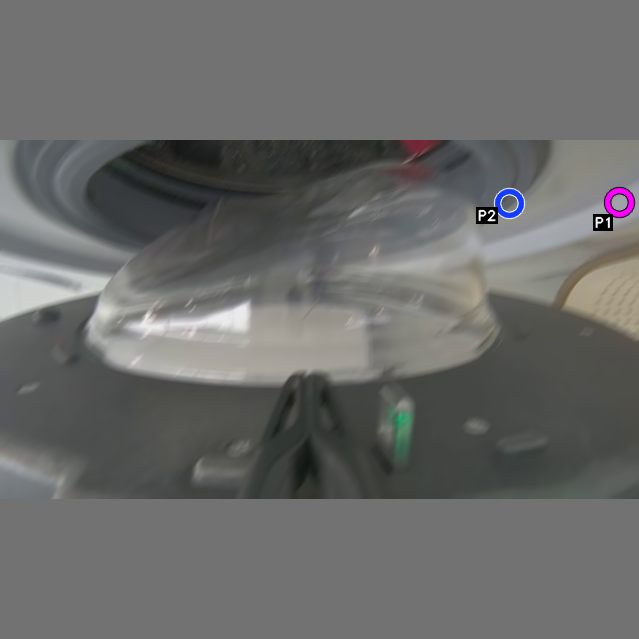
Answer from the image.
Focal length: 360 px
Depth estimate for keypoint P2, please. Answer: Approx. 26.9 cm
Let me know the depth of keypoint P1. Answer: Approx. 24.9 cm
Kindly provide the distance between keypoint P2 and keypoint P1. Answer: Approx. 6.5 cm
